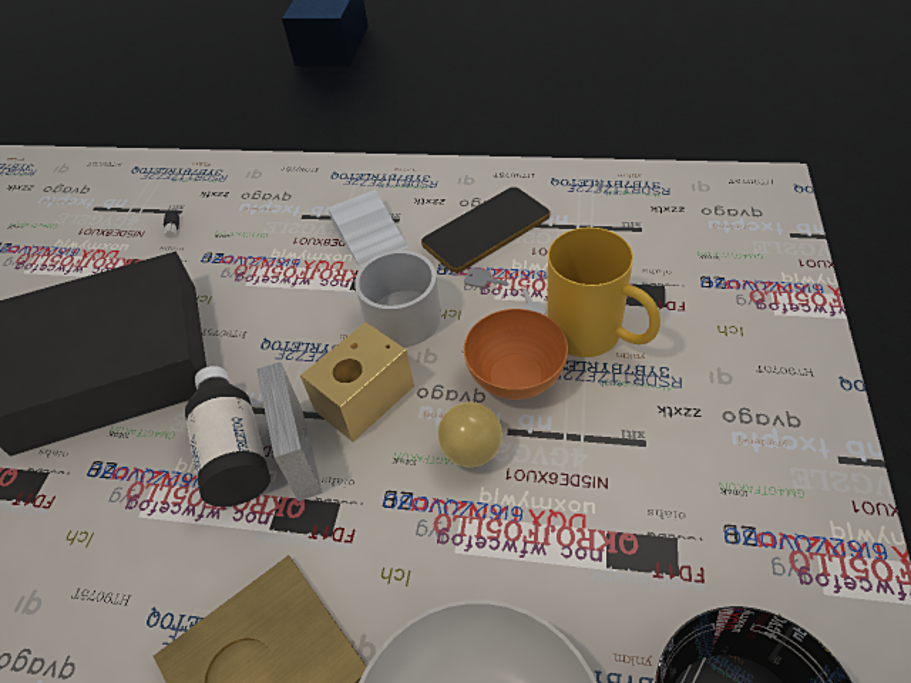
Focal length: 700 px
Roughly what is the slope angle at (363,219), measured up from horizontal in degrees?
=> 17 deg
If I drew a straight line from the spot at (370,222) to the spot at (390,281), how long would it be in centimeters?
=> 11.2 cm
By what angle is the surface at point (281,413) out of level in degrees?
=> 0 deg
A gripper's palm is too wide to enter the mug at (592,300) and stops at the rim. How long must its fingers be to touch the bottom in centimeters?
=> 10.1 cm
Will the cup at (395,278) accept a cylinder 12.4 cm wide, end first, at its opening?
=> No
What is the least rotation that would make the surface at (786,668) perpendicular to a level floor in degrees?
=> 16 deg
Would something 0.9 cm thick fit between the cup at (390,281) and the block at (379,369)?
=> Yes
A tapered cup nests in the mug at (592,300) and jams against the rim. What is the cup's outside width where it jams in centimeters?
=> 7.4 cm
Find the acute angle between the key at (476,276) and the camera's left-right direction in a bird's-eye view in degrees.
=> 21 deg
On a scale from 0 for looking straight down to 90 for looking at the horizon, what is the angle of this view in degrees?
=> 40 deg
